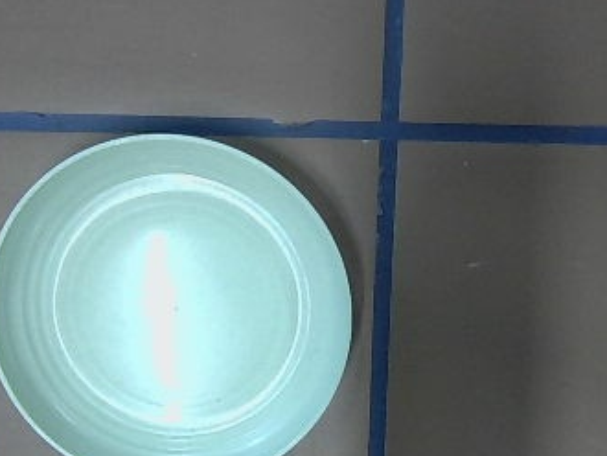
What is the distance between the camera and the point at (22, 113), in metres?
0.483 m.

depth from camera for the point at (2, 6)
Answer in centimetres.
Somewhere near 47.9 cm.

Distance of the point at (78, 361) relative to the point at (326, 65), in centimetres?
About 21.8 cm.

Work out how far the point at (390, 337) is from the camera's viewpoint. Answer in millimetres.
About 485 mm.

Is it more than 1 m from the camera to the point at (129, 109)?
no

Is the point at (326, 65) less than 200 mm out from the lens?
no

